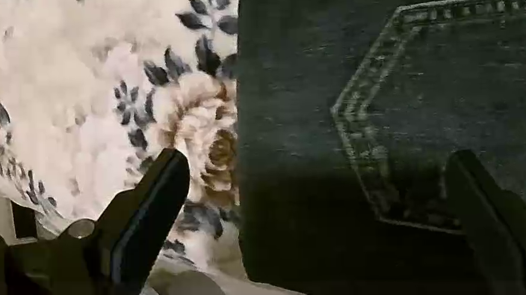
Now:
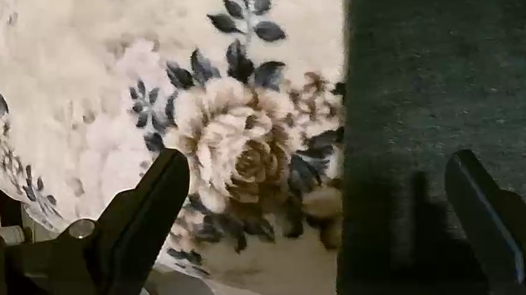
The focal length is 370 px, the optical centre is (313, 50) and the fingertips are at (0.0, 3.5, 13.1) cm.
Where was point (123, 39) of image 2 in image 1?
[106, 43]
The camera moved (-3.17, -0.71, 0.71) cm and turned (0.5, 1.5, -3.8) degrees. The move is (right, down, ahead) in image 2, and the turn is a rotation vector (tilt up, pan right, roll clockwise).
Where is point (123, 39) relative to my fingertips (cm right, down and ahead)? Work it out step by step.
Match in image 1: (106, 43)
Lens distortion: too large to triangulate
Estimated depth ~ 26.8 cm
Right of the camera ~ -15.3 cm
Down from the camera ~ -0.9 cm
From the fingertips = (right, down, depth) - fingertips = (-15.3, -0.9, 26.8) - (0.0, 3.5, 13.1) = (-15.3, -4.4, 13.7) cm
Would the fingertips close on that exact spot? no
